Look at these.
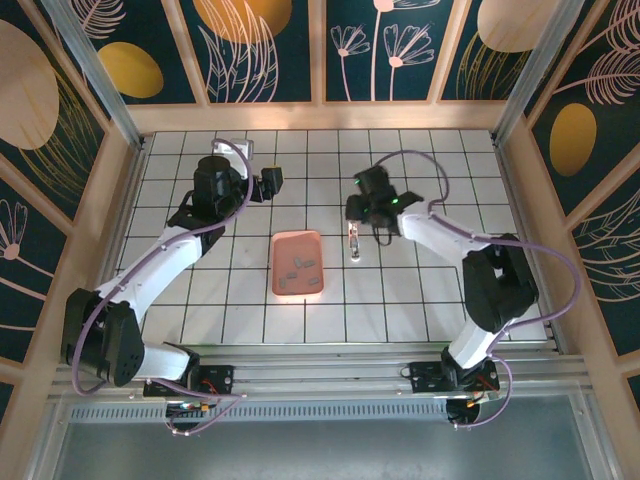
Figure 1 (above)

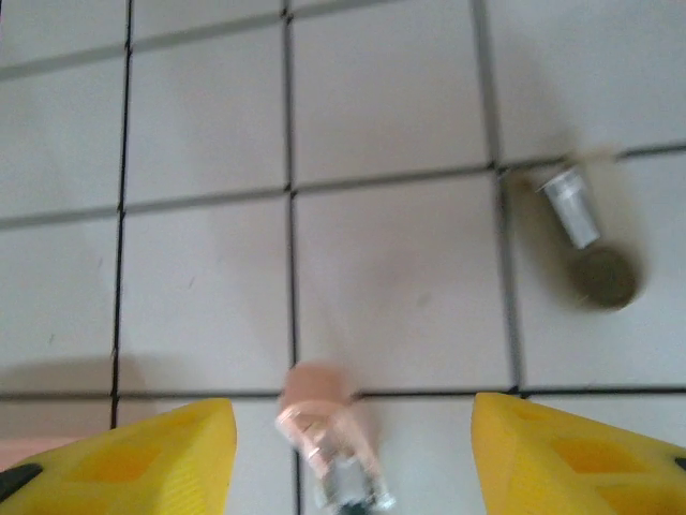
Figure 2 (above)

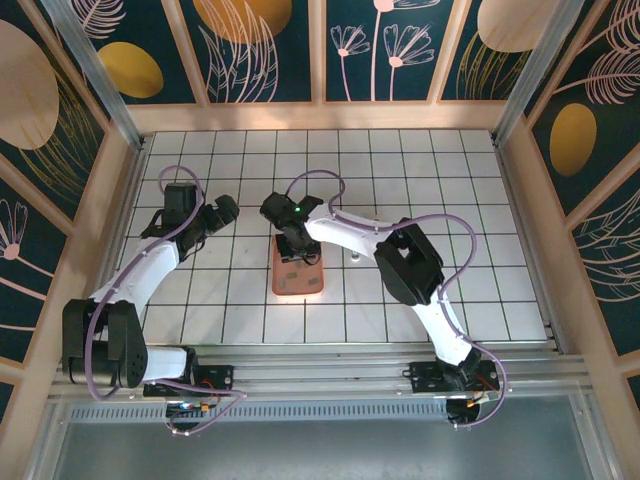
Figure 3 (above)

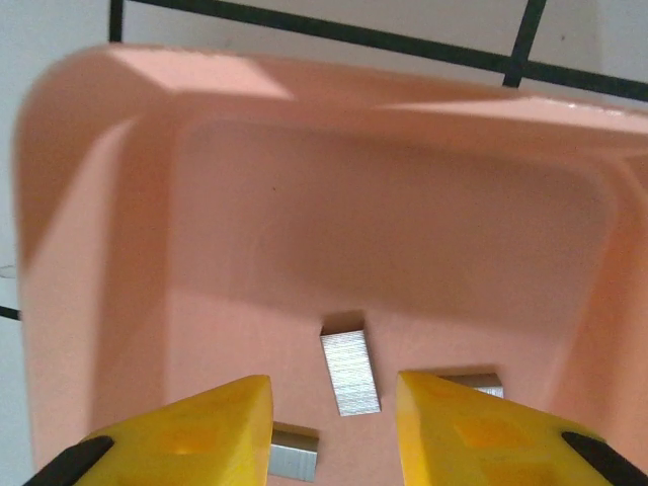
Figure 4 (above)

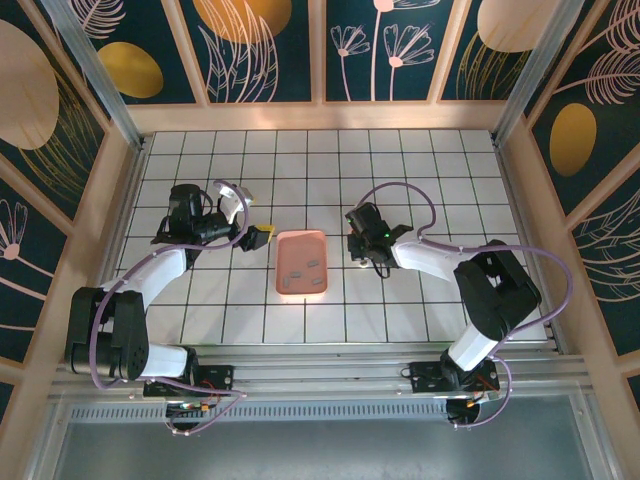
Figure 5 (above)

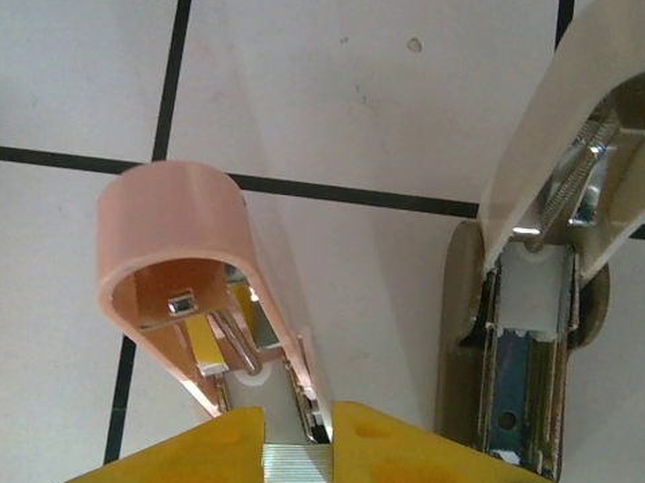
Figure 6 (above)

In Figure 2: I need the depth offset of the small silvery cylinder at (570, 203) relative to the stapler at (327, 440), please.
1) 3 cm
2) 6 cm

1)

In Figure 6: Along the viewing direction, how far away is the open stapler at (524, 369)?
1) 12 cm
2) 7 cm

1)

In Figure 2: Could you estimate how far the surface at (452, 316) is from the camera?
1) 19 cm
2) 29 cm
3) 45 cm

1)

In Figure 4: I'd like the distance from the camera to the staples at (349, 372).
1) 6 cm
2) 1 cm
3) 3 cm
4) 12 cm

4)

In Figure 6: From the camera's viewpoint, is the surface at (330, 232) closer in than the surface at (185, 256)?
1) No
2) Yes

1)

